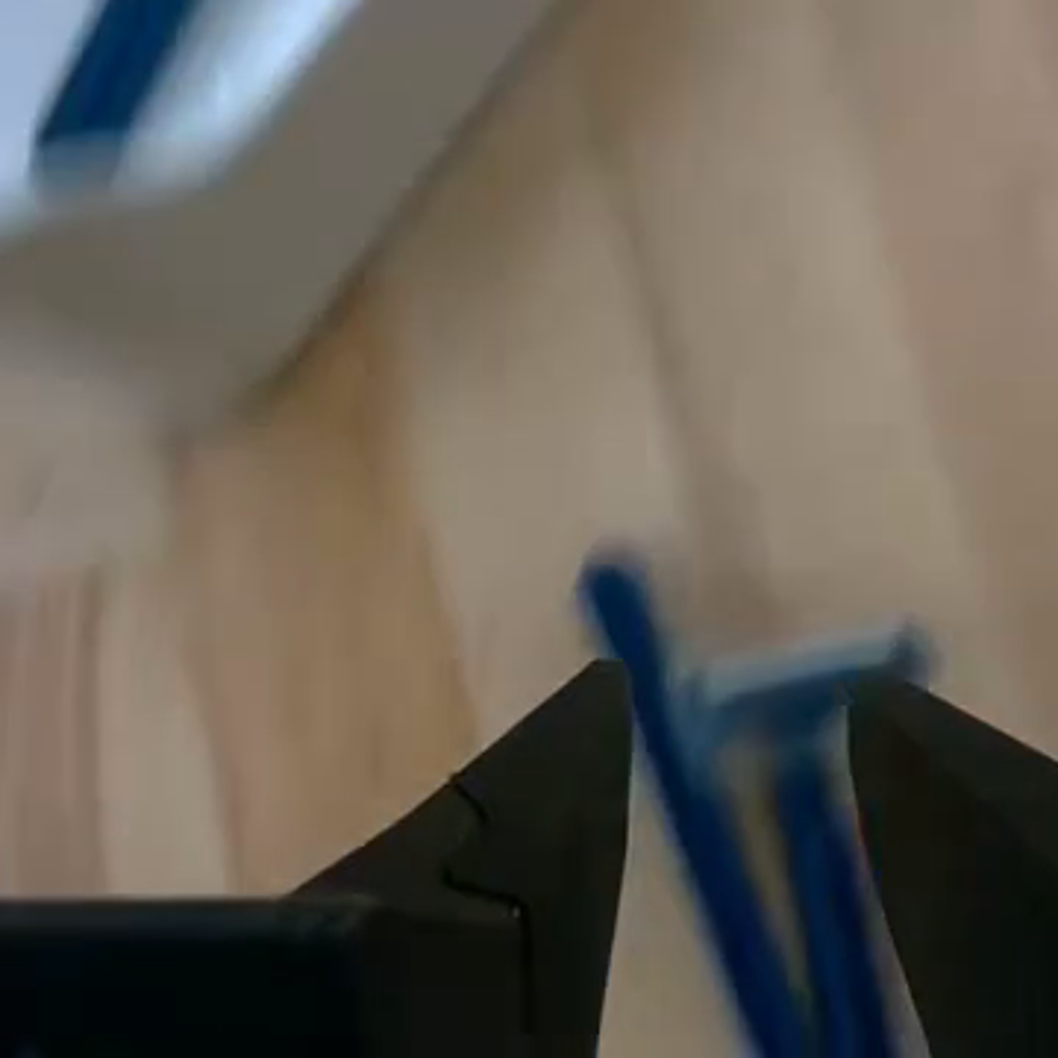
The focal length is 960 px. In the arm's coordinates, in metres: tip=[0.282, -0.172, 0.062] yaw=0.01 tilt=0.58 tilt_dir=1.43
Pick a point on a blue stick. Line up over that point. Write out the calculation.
Blue stick: at (692, 809)
Spot straight below the gripper: (694, 717)
Offset right in the image: about 0.000 m
Offset up in the image: about -0.015 m
Image right, in the arm's axes = (cos(yaw), sin(yaw)) = (cos(0.01), sin(0.01)) = (1.000, 0.010)
Image up, in the arm's axes = (-sin(yaw), cos(yaw)) = (-0.010, 1.000)
Move = offset right * image right + offset up * image up = 0.000 * (1.000, 0.010) + (-0.015) * (-0.010, 1.000) = (0.000, -0.015) m
New position = tip + move = (0.282, -0.172) + (0.000, -0.015) = (0.282, -0.187) m
Length of the move = sqrt(0.000^2 + (-0.015)^2) = 0.015 m
Lined up before moving (within 0.02 m)? 0.015 < 0.02, so yes
